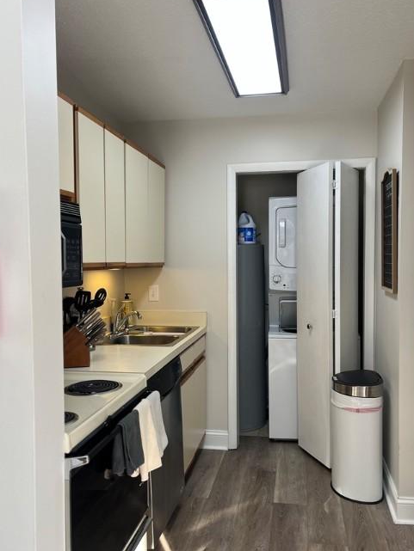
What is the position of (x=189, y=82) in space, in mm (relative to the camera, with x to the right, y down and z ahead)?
(-99, -1125, 2564)

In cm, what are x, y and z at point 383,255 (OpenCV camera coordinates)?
(112, -12, 274)

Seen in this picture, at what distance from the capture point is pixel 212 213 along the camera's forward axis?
327 centimetres

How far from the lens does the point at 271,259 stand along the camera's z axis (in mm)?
3661

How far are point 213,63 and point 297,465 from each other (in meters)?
2.60

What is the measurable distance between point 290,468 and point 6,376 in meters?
2.40

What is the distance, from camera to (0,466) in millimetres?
1098

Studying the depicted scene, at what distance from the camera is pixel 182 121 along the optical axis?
3.27 metres

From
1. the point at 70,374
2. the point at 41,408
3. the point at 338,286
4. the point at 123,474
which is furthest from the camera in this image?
the point at 338,286

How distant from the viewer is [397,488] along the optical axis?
7.72 ft

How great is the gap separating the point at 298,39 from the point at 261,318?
7.39ft

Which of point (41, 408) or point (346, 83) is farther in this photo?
point (346, 83)

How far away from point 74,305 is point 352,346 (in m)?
1.91

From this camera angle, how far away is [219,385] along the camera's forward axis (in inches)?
130

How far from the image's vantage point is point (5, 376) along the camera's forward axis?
3.59 feet

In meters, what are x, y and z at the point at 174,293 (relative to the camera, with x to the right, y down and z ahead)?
(-0.25, 0.14, 3.34)

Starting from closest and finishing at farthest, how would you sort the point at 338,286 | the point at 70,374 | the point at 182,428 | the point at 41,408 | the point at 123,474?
the point at 41,408, the point at 123,474, the point at 70,374, the point at 182,428, the point at 338,286

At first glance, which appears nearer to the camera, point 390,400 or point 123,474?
point 123,474

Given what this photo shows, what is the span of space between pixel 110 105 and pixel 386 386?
253cm

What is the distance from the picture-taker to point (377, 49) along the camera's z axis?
7.05 feet

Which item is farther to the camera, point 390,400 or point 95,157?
point 390,400

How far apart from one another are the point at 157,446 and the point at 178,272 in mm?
1710
